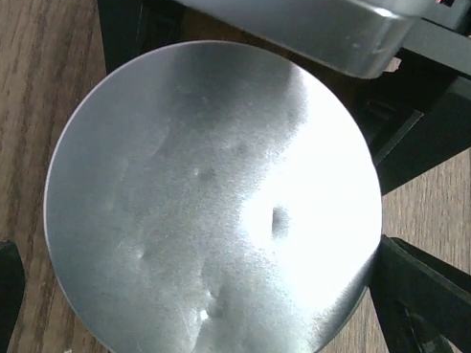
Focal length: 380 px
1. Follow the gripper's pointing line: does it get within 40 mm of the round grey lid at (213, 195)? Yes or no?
yes
